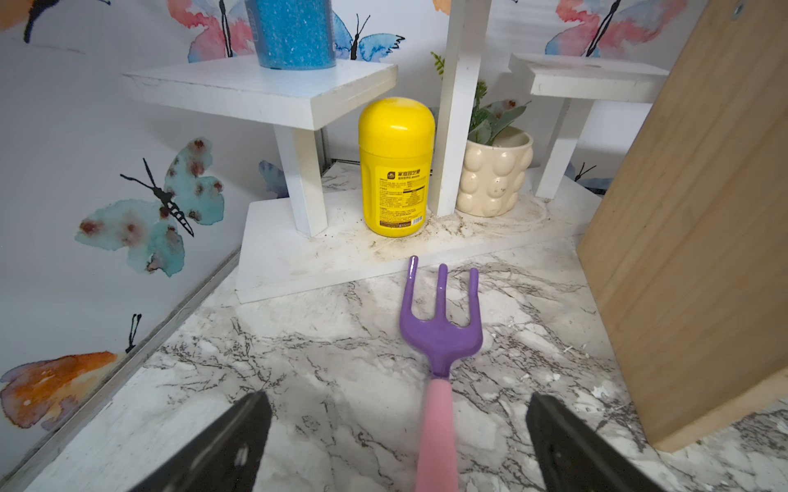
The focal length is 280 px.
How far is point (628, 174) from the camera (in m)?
0.250
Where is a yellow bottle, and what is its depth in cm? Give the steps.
Location: (396, 166)
Endpoints: (361, 167), (430, 167)
Size in the image = 430 - 361 = 69 px
Physical size ≈ 6.7 cm
Depth = focal length × physical size / size in the image = 280 × 6.7 / 69 = 27.2 cm
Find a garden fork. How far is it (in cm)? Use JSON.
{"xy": [441, 315], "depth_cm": 24.3}
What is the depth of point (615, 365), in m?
0.221
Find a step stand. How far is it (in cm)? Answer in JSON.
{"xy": [264, 91], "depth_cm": 16.4}
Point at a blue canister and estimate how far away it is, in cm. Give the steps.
Location: (294, 34)
Endpoints: (253, 35), (333, 35)
Size in the image = 333 - 253 = 80 px
Physical size ≈ 6.0 cm
Depth = focal length × physical size / size in the image = 280 × 6.0 / 80 = 21.0 cm
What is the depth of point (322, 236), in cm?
30.8
